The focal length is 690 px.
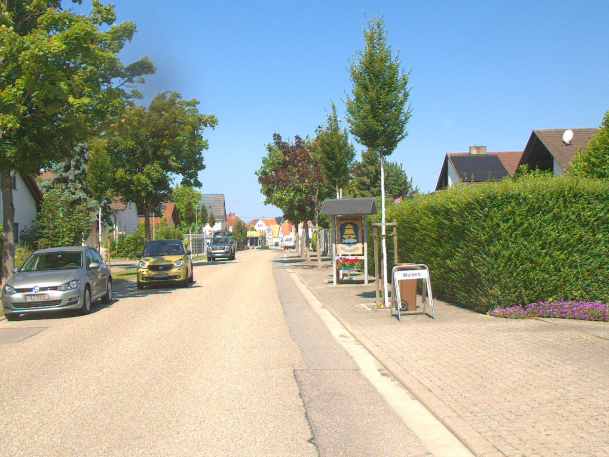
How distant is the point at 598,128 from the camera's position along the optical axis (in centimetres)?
1549

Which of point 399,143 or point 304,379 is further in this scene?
point 399,143

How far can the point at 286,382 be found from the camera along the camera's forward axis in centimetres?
737

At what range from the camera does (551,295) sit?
13.0 m

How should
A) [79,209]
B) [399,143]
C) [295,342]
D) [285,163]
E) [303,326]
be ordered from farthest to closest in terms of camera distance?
[79,209] → [285,163] → [399,143] → [303,326] → [295,342]

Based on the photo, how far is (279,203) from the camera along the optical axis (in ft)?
142

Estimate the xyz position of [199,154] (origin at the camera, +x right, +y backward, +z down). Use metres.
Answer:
(-6.51, -42.80, -4.37)

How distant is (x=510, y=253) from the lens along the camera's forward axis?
1288 centimetres

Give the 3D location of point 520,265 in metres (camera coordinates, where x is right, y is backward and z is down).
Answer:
(3.98, -12.92, 0.66)

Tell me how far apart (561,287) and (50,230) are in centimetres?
3223

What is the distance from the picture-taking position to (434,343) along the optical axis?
33.2 ft

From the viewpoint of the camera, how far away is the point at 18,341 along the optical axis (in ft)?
36.4

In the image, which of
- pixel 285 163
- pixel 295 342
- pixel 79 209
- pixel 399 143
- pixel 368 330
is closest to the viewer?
pixel 295 342

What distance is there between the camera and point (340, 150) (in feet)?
82.1

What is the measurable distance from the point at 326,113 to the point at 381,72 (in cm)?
986

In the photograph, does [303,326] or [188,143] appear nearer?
[303,326]

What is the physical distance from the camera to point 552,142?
49.8 metres

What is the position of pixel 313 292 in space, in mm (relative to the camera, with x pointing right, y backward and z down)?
(240, -20125, 1781)

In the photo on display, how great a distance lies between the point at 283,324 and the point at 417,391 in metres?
5.68

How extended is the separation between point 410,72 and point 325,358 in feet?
26.8

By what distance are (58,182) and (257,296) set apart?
30574 millimetres

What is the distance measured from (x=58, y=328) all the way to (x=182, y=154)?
27.5 m

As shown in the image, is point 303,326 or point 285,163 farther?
point 285,163
